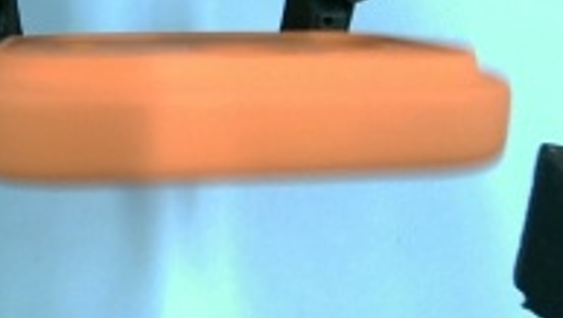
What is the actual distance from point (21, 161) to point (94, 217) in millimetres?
165

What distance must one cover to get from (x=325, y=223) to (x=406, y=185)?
1.62 inches

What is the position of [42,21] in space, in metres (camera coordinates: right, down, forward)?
(-0.097, -0.055, 0.242)

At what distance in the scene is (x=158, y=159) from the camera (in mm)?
74

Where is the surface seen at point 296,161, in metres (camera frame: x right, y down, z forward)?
(0.001, 0.000, 0.079)

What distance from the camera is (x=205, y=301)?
9.34 inches

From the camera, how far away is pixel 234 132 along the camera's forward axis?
0.249 ft

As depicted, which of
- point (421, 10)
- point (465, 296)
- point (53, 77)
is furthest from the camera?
point (421, 10)

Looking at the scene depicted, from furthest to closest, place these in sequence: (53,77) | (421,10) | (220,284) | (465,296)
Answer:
(421,10)
(465,296)
(220,284)
(53,77)

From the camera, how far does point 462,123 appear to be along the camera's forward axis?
0.085m

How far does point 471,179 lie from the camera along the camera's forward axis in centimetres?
28.9

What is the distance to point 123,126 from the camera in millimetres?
73

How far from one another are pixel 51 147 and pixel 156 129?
13 millimetres

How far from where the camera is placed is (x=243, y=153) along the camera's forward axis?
3.01 inches

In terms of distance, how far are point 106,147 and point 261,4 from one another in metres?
0.216

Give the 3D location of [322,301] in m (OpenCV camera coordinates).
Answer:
(0.014, 0.055, 0.253)

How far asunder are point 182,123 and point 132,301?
16.9 centimetres

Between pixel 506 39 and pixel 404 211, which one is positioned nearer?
pixel 404 211

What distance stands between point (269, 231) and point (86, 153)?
184 mm

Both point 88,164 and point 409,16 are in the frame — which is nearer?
point 88,164

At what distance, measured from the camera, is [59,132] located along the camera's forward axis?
0.071 meters

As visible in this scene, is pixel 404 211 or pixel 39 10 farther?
pixel 404 211

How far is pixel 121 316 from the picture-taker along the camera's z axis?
0.739ft
